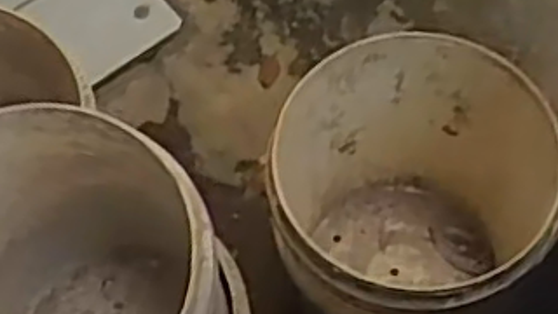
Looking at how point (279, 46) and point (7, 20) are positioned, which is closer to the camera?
point (7, 20)

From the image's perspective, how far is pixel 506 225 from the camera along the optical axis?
141.4 centimetres

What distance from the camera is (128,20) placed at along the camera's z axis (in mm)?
1728

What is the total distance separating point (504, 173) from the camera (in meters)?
1.341

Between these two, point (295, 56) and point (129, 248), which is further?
point (295, 56)

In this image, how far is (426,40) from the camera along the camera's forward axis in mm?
1127

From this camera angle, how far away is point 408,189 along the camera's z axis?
4.752 ft

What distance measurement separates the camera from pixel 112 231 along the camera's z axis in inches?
48.23

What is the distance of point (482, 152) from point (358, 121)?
0.183 m

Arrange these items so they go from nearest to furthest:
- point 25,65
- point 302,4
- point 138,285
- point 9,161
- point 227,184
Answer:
point 9,161 < point 138,285 < point 25,65 < point 227,184 < point 302,4

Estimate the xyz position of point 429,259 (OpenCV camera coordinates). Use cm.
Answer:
(21.8, 14.7, 140.5)

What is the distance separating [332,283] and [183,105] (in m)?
0.704

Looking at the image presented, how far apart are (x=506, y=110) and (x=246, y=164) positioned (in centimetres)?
51.6

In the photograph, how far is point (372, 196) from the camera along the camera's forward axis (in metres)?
1.446

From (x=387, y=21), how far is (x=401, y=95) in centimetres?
51.4

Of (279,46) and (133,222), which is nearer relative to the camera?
(133,222)

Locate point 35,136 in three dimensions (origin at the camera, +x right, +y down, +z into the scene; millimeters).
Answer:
(-233, -19, 950)

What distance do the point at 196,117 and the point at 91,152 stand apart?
2.224ft

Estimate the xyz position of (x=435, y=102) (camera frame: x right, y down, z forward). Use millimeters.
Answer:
(197, -69, 1238)

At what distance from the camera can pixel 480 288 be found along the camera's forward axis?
99.0 cm

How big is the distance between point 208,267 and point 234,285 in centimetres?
27.0

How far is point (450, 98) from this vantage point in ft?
4.022

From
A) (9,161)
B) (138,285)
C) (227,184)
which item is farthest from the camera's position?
(227,184)
